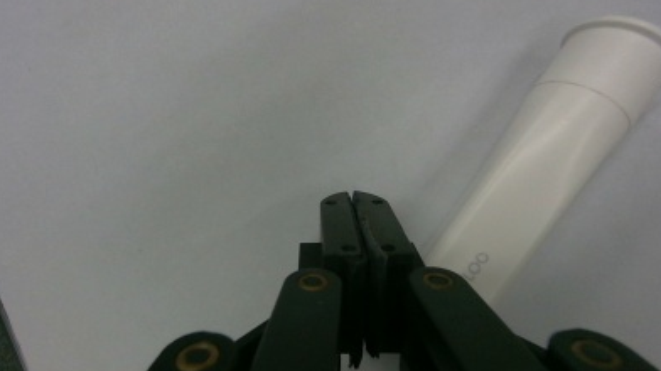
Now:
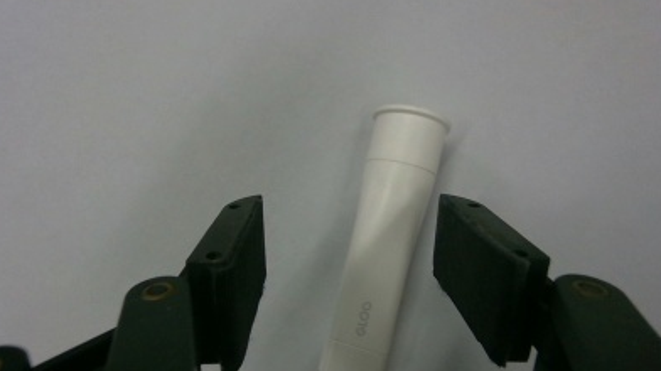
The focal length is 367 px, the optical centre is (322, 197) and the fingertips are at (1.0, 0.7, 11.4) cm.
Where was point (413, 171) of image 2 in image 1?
[610, 108]
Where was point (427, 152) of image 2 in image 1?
[636, 90]
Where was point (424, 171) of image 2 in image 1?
[622, 113]
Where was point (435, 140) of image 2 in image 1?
[653, 79]
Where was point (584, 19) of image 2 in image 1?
out of view
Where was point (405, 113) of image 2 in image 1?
[631, 31]
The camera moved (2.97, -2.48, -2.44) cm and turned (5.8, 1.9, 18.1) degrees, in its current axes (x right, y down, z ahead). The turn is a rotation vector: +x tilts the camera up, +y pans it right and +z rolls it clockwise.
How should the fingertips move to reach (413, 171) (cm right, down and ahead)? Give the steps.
Match in image 1: (610, 108)
Lens distortion: small
Corrected for the turn = (610, 108) rotated by (-5.8, -1.9, -18.1) degrees = (549, 69)
Shift in x = 549 - 413 = 136 px
Pixels from centre = 549 - 322 = 227 px
Depth = (focal length * move right - pixels from centre * move ahead) / shift = (367 * 2.97 - 227 * (-2.44)) / 136 = (1089.99 - (-553.88)) / 136 = 1643.87 / 136 = 12.1 cm
Right of the camera = (x - centre x) * depth / focal length = (413 - 322) * 12.1 / 367 = 3.0 cm
Down from the camera = (y - centre y) * depth / focal length = (171 - 197) * 12.1 / 367 = -0.9 cm
From the fingertips = (right, down, depth) - fingertips = (3.0, -0.9, 12.1) - (1.0, 0.7, 11.4) = (2.0, -1.6, 0.7) cm
Would closing now pinch that exact spot? maybe
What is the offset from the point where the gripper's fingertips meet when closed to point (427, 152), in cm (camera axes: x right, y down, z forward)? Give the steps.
Match in image 1: (636, 90)
Lens distortion: small
Corrected for the turn = (636, 90) rotated by (-5.8, -1.9, -18.1) degrees = (565, 47)
Shift in x = 565 - 427 = 138 px
Pixels from centre = 565 - 322 = 243 px
Depth = (focal length * move right - pixels from centre * move ahead) / shift = (367 * 2.97 - 243 * (-2.44)) / 138 = (1089.99 - (-592.92)) / 138 = 1682.91 / 138 = 12.2 cm
Right of the camera = (x - centre x) * depth / focal length = (427 - 322) * 12.2 / 367 = 3.5 cm
Down from the camera = (y - centre y) * depth / focal length = (152 - 197) * 12.2 / 367 = -1.5 cm
From the fingertips = (right, down, depth) - fingertips = (3.5, -1.5, 12.2) - (1.0, 0.7, 11.4) = (2.5, -2.2, 0.8) cm
Would closing now pinch that exact spot? no
